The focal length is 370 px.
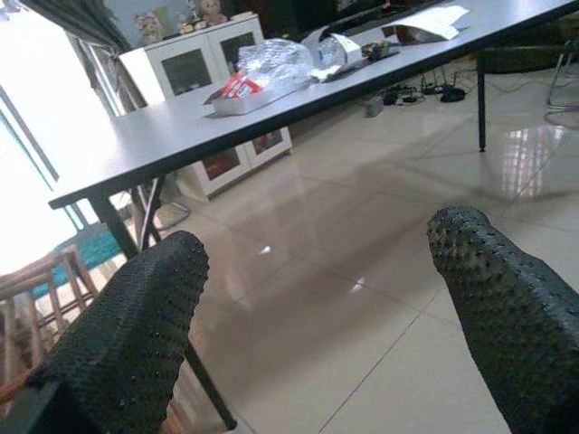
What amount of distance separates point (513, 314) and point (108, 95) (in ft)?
6.706

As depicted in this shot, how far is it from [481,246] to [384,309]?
104.2cm

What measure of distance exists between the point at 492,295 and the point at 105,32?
2.014 meters

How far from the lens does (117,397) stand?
65 mm

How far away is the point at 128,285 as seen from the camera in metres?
0.072

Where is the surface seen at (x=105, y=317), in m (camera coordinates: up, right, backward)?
(-0.017, -0.032, -0.064)

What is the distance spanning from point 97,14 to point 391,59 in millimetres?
1476

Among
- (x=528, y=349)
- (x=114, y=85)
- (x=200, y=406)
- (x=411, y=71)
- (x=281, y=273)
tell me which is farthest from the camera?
(x=114, y=85)

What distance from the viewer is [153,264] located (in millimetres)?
77

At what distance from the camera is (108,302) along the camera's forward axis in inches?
2.72

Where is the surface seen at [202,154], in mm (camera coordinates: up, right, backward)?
(103, -142, -588)

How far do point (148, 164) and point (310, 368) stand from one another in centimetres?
67.7

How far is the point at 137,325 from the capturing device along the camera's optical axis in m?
0.064

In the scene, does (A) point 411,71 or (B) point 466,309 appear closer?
(B) point 466,309

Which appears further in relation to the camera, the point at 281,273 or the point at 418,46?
the point at 281,273

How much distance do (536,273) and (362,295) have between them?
110.2 centimetres

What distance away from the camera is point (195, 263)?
0.096m

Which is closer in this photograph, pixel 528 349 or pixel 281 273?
pixel 528 349

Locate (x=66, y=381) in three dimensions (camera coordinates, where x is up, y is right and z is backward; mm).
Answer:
(-27, -37, -61)

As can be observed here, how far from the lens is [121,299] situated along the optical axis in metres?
0.068

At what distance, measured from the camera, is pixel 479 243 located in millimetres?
83

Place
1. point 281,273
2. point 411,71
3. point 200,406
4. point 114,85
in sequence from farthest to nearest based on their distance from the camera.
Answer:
point 114,85 > point 281,273 > point 200,406 > point 411,71

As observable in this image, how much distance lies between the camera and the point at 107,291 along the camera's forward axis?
0.250 ft
